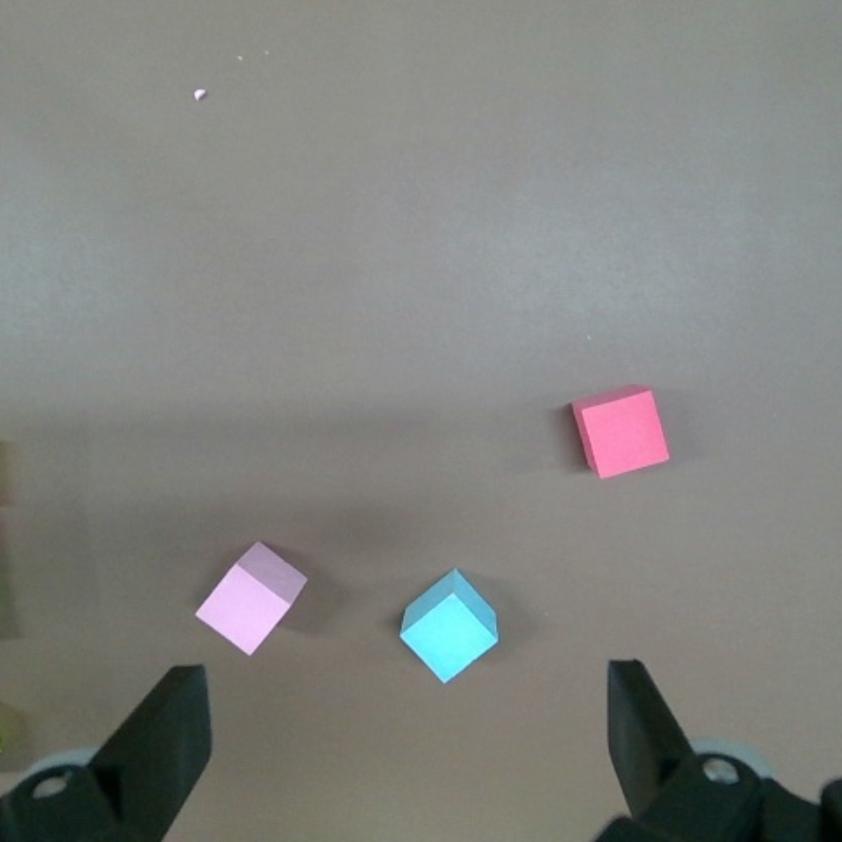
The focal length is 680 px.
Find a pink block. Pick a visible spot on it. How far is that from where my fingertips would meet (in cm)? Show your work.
Where the fingertips would meet: pixel (410, 670), depth ~ 16.4 cm
Pink block: pixel (620, 425), depth ~ 55.0 cm
Forward = object depth - fingertip depth = 55.0 - 16.4 = 38.6 cm
Right of the fingertips ~ 14.4 cm
Down from the fingertips ~ -5.8 cm
Total distance = sqrt(forward**2 + right**2 + down**2) = sqrt(38.6**2 + 14.4**2 + (-5.8)**2) = 41.6 cm
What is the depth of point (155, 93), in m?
0.577
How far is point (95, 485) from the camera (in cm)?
62.5
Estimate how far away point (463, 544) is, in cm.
62.7
